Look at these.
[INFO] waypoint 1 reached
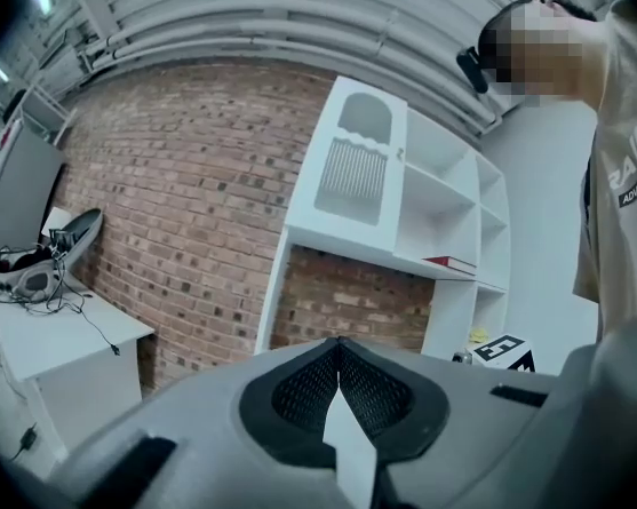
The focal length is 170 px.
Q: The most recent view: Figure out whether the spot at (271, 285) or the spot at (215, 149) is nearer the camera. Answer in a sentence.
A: Weighing the spot at (215, 149) against the spot at (271, 285) for camera distance, the nearer is the spot at (271, 285).
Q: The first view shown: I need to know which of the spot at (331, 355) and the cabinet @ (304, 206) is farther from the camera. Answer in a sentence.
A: For the spot at (331, 355) versus the cabinet @ (304, 206), the deeper object is the cabinet @ (304, 206).
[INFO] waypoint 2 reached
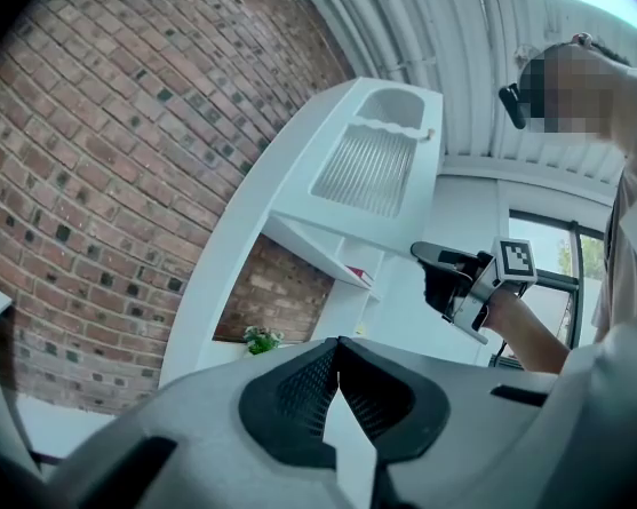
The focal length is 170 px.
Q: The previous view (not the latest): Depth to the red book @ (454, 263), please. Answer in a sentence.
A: The red book @ (454, 263) is at a depth of 478 millimetres.
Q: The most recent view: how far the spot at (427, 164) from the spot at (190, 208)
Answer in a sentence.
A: The segment joining the spot at (427, 164) and the spot at (190, 208) has a length of 660 millimetres.
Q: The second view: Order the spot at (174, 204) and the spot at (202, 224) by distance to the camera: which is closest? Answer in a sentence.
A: Of the two, the spot at (174, 204) and the spot at (202, 224), the one nearest the camera is the spot at (174, 204).
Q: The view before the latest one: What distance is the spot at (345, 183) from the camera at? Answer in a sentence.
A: The range from the camera to the spot at (345, 183) is 452 millimetres.
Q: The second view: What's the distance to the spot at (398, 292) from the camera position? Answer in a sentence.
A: Looking through the camera, the spot at (398, 292) is about 1325 millimetres away.
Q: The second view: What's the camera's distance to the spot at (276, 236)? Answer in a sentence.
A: The spot at (276, 236) sits 585 millimetres from the camera.
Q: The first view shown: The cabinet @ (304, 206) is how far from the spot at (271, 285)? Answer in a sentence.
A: The actual distance between the spot at (271, 285) and the cabinet @ (304, 206) is close to 210 millimetres.
